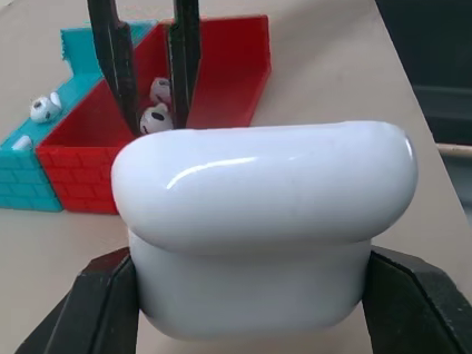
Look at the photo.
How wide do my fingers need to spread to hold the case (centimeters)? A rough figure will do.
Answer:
5
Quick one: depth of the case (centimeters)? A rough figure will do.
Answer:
7
